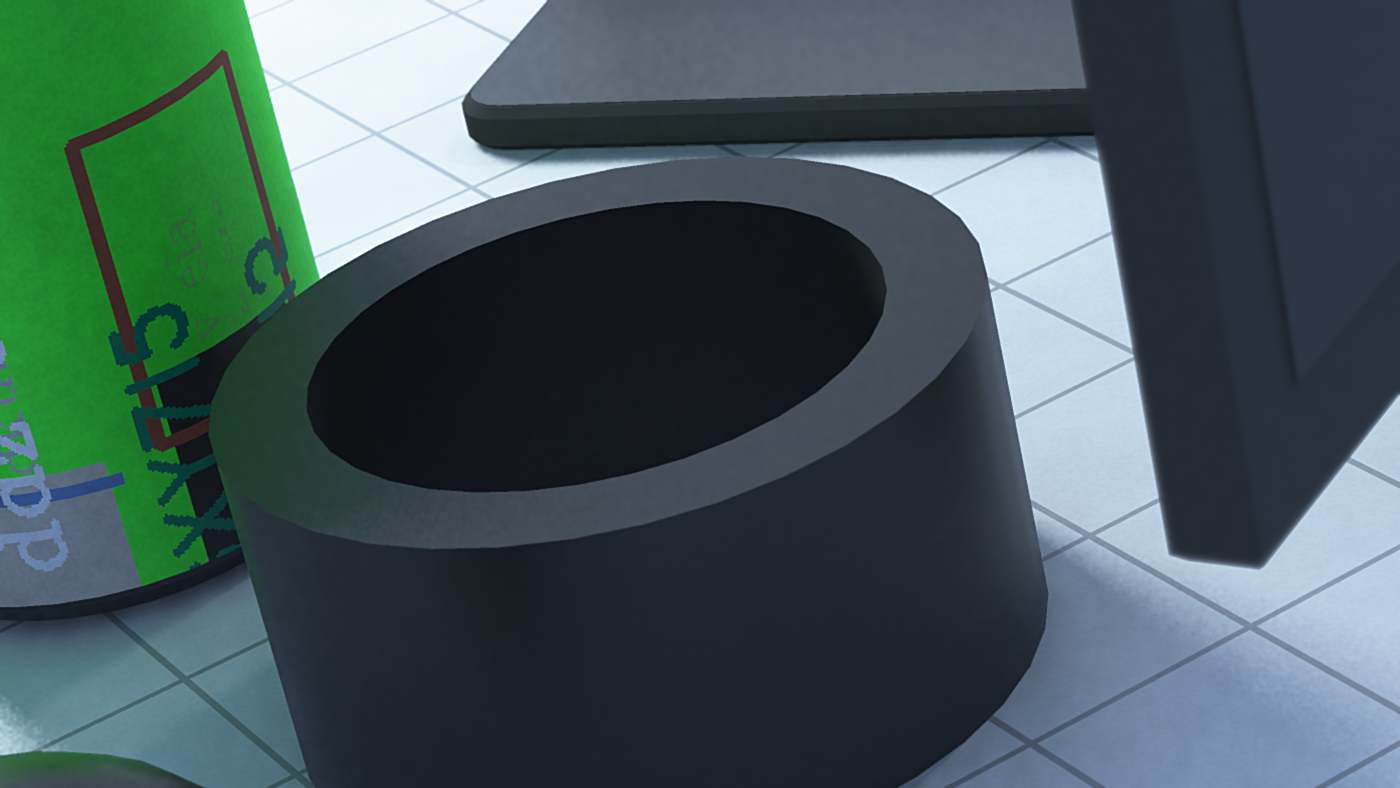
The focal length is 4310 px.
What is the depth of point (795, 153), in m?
0.70
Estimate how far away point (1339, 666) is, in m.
0.54
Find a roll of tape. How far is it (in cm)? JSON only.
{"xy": [665, 583], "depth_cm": 51.1}
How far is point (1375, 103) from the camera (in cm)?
33.5
